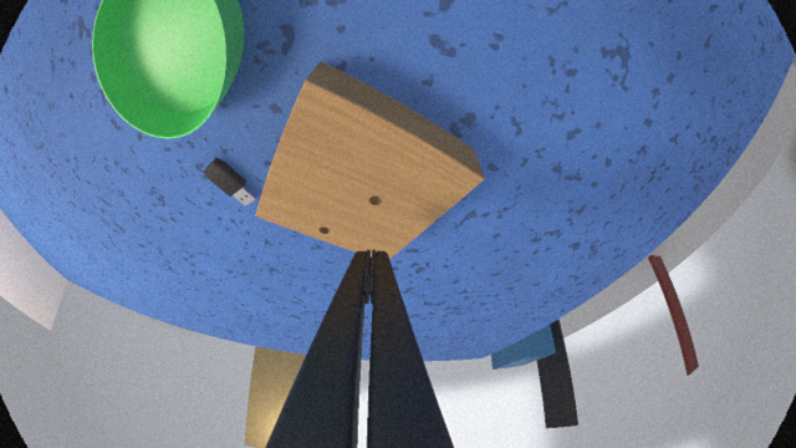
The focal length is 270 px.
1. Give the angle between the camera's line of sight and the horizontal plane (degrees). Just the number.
39
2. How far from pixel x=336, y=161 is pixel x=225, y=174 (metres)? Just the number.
0.08
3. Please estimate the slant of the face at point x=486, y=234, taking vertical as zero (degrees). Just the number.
90
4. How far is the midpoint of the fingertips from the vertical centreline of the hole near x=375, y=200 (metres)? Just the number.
0.01
